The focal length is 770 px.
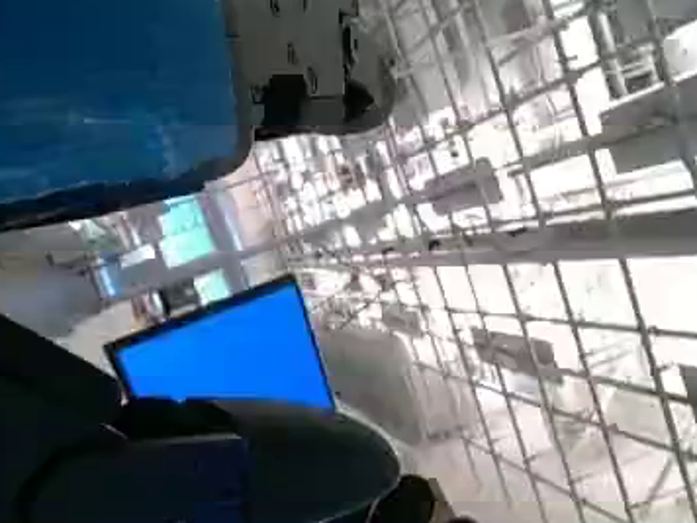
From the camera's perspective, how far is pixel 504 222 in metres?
4.292

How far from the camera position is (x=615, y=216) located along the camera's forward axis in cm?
351.9

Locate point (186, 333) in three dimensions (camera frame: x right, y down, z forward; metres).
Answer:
(-0.286, 0.128, 1.335)

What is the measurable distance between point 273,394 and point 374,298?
3.887m

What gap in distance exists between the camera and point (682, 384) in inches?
137.33

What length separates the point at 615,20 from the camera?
325.9 cm

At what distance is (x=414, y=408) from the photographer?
5.270 meters

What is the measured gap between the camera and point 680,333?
3398 millimetres

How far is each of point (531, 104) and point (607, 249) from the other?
829 mm

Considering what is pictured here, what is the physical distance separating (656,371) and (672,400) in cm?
14.4

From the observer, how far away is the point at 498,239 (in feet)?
14.251

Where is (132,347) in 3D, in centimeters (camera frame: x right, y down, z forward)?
(-37.7, 15.0, 130.3)

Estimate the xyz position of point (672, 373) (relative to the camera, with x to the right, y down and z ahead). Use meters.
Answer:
(1.419, 0.499, 3.543)

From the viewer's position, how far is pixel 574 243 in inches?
148.49

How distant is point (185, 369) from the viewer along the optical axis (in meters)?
1.340
